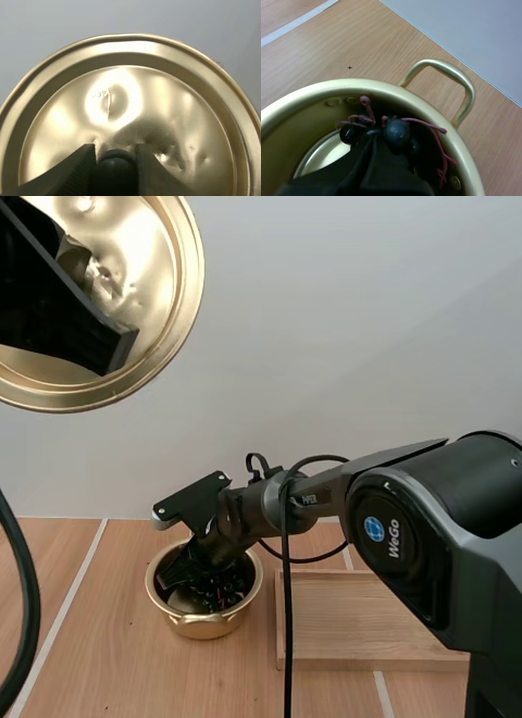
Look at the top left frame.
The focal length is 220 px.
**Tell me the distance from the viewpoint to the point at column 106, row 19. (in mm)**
419 mm

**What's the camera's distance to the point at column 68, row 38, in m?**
0.415 m

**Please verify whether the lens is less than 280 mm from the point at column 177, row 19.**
no

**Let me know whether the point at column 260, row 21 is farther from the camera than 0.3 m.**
yes

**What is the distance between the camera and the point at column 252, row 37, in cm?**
49.7 cm

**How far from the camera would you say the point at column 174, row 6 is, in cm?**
44.0 cm

